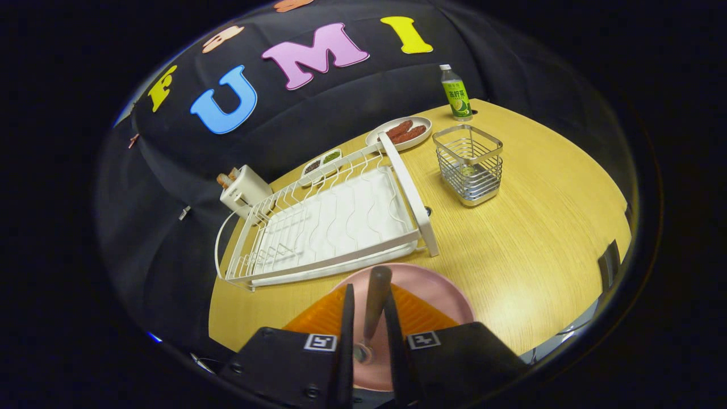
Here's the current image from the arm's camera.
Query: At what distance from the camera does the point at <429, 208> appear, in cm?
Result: approx. 28.6 centimetres
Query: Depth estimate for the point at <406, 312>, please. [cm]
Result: approx. 9.3 centimetres
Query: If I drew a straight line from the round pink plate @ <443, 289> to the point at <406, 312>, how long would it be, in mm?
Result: approx. 111 millimetres
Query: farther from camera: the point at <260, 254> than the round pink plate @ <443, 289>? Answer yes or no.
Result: yes
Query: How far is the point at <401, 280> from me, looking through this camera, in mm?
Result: approx. 211 millimetres
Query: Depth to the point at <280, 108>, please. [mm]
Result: approx. 541 millimetres
